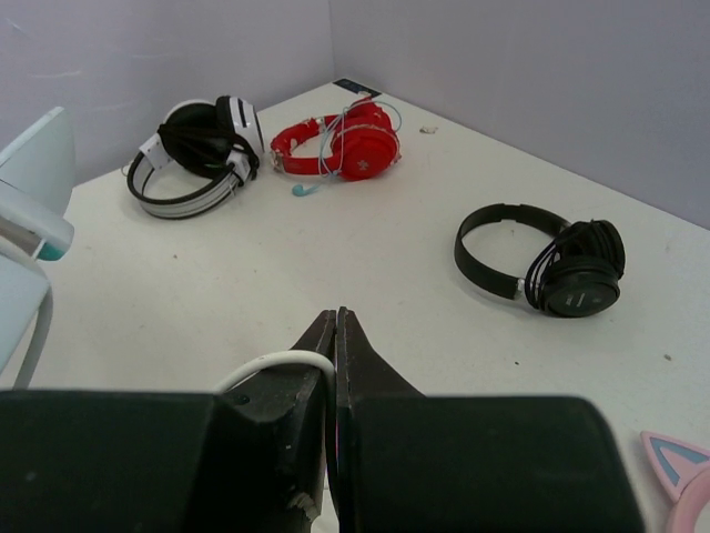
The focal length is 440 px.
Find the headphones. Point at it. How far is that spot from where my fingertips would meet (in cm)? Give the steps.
Where the fingertips would meet: at (336, 321), depth ≈ 14.9 cm
Headphones: at (570, 282), depth ≈ 39.2 cm
Forward = object depth - fingertip depth = 39.2 - 14.9 = 24.3 cm
Right of the fingertips ≈ 20.2 cm
Down from the fingertips ≈ -0.8 cm
Total distance = sqrt(forward^2 + right^2 + down^2) = sqrt(24.3^2 + 20.2^2 + (-0.8)^2) = 31.6 cm
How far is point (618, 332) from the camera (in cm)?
42.0
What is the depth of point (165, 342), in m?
0.43
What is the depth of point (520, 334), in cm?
42.3
